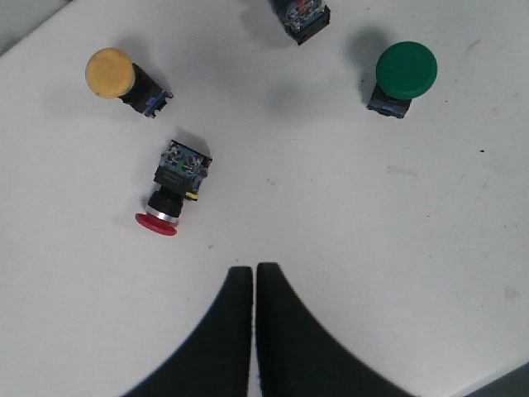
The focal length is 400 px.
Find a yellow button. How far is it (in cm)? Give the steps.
Pixel: (109, 68)
Endpoints: (103, 49), (115, 97)
Span in the image = sqrt((115 - 103)^2 + (97 - 49)^2) = 49 px
Actual span ≈ 3.6 cm
Depth = focal length * actual span / span in the image = 400 * 3.6 / 49 = 29.4 cm
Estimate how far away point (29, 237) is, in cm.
40.3
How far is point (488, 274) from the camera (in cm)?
32.4
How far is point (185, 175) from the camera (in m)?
0.341
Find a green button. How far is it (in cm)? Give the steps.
Pixel: (407, 66)
Endpoints: (376, 70), (436, 70)
Span in the image = 436 - 376 = 60 px
Actual span ≈ 3.8 cm
Depth = focal length * actual span / span in the image = 400 * 3.8 / 60 = 25.3 cm
